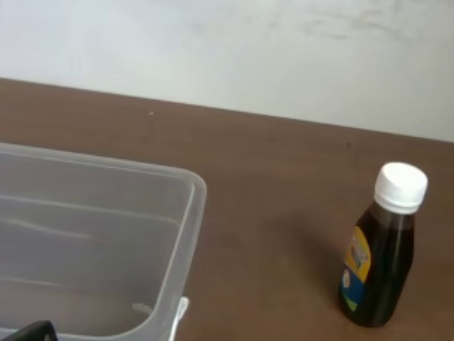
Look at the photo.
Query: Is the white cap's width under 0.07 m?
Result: Yes
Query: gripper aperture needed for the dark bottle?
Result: Roughly 0.039 m
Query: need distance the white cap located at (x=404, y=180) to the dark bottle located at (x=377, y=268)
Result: Roughly 0.062 m
